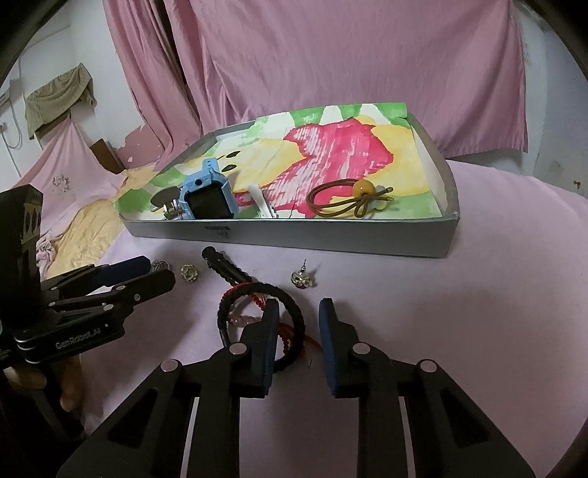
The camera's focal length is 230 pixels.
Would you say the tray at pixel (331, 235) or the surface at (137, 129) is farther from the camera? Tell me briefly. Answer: The surface at (137, 129) is more distant.
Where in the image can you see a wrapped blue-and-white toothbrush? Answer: I don't see any wrapped blue-and-white toothbrush in this image.
